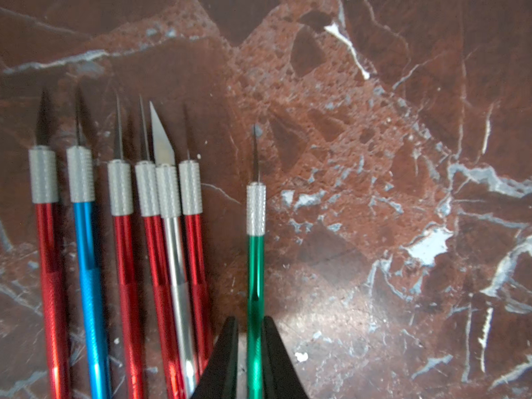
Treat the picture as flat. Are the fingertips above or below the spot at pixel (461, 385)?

The fingertips appear above the spot at pixel (461, 385) in the picture.

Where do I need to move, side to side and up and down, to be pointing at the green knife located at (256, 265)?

Go 3mm right and 20mm up.

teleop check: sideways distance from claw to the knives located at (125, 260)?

I'd say 52mm left.

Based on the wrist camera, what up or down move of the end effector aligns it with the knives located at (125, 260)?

Around 24mm up, I think.

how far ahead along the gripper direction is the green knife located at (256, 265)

The green knife located at (256, 265): 13mm.

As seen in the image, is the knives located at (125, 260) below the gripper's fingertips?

No.

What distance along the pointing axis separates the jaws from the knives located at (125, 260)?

Something like 12mm.

